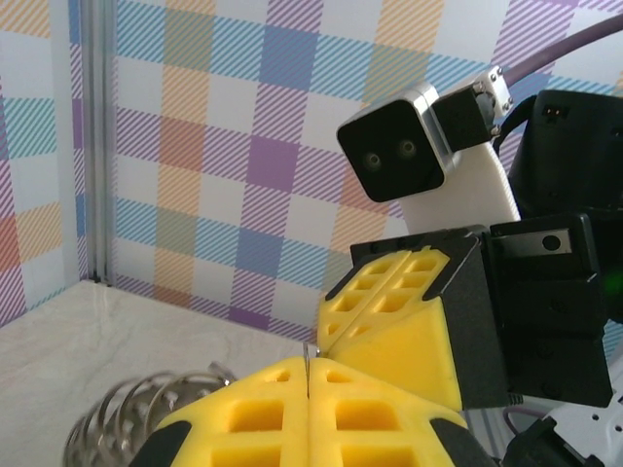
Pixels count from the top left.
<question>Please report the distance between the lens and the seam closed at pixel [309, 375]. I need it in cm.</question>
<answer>8.0 cm</answer>
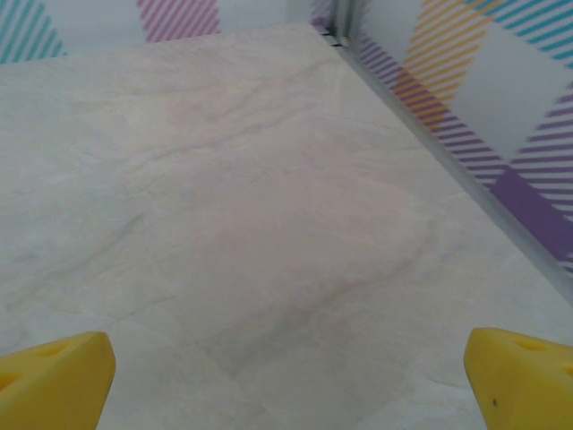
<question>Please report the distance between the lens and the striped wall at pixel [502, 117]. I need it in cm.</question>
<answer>31.1 cm</answer>
